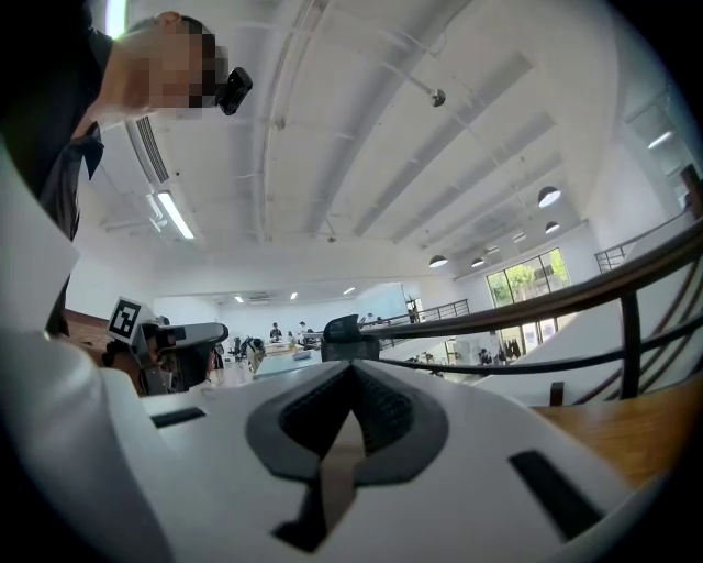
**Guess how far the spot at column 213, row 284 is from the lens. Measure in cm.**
Around 304.3 cm.

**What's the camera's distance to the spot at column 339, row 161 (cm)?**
242.4 cm from the camera.

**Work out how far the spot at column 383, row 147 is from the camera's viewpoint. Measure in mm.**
Its depth is about 2340 mm.

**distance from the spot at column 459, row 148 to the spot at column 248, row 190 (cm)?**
Looks like 390.9 cm.

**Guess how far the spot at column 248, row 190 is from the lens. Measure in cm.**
Estimated at 237.6 cm.

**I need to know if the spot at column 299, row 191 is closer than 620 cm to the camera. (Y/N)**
Y

